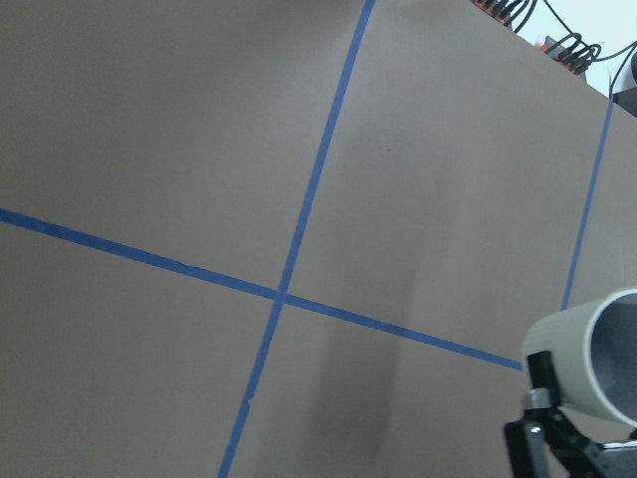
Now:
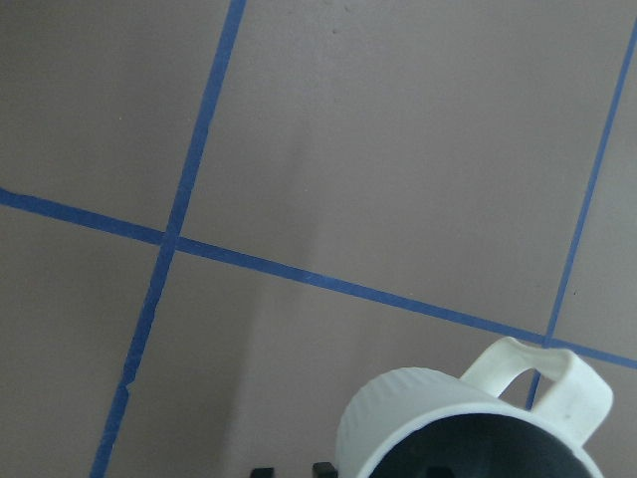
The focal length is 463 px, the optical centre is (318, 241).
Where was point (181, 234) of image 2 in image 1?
[288, 292]
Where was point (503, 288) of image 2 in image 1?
[511, 333]
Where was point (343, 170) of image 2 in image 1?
[395, 246]
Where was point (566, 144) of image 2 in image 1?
[555, 223]
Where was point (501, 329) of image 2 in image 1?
[511, 365]
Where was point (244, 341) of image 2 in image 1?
[326, 370]
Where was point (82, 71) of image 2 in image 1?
[231, 184]
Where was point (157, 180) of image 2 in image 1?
[274, 255]
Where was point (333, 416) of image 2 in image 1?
[388, 431]
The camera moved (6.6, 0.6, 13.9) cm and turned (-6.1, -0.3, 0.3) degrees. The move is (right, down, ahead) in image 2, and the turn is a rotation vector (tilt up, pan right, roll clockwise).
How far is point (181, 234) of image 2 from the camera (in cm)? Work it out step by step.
Same point in image 1: (288, 292)
Lens distortion: small
Corrected for the turn = (288, 292) rotated by (6.1, 0.3, -0.3) degrees = (291, 243)
Shift in x = 291 - 181 = 110 px
Pixels from centre = 291 - 318 = -27 px
Depth = (focal length * move right - pixels from centre * move ahead) / shift = (463 * 6.6 - (-27) * 13.9) / 110 = (3055.8 - (-375.3)) / 110 = 3431.1 / 110 = 31.2 cm
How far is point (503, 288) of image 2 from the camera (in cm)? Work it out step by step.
Same point in image 1: (511, 333)
Lens distortion: small
Corrected for the turn = (511, 333) rotated by (6.1, 0.3, -0.3) degrees = (511, 282)
Shift in x = 511 - 503 = 8 px, too small to triangulate
Depth ≈ 44.7 cm
